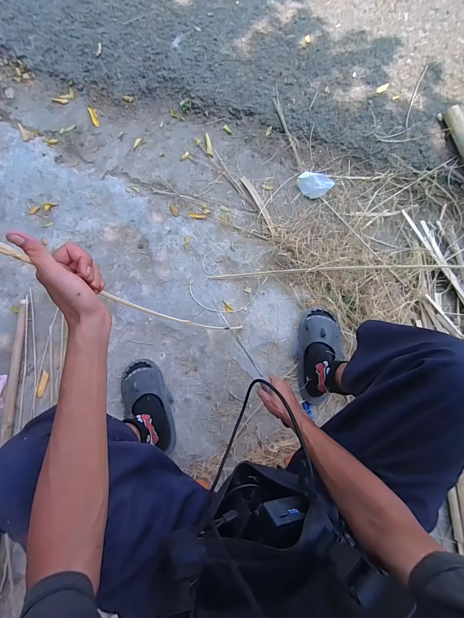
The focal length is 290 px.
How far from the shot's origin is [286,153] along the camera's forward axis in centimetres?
113.4

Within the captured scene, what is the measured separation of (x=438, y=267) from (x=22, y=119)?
5.888 feet

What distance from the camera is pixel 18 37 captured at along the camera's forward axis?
51.30 inches

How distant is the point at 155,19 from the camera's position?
126.7 cm

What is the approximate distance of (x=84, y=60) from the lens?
1254 mm

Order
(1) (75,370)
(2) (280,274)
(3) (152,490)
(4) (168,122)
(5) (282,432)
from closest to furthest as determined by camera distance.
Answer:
(1) (75,370), (3) (152,490), (5) (282,432), (2) (280,274), (4) (168,122)

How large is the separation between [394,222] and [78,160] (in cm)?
128.3

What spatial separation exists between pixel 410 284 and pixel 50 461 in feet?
3.45

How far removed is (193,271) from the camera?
40.57 inches

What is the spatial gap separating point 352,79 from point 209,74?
0.57m

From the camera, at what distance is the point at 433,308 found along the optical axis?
922 millimetres

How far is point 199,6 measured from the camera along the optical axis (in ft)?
4.18

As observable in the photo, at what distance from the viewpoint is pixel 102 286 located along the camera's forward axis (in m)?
0.40

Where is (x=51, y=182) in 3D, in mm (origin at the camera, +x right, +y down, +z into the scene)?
(-736, -517, 1173)

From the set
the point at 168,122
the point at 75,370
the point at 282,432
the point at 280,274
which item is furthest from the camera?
the point at 168,122

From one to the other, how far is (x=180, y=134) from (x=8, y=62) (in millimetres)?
918

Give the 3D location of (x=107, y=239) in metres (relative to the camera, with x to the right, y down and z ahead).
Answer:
(-0.471, -0.265, 1.087)

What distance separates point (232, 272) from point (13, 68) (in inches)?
55.82

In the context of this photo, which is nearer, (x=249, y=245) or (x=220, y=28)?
(x=249, y=245)

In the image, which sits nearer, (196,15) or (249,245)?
(249,245)

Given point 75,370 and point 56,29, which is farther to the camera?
point 56,29

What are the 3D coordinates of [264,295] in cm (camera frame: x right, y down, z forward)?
(11.1, -4.5, 98.9)

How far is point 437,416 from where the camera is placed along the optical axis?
1.272 ft
